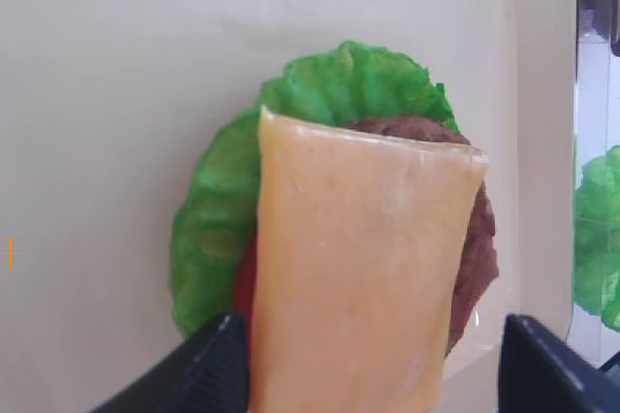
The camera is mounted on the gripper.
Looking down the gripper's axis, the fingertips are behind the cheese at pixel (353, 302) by 1 cm.
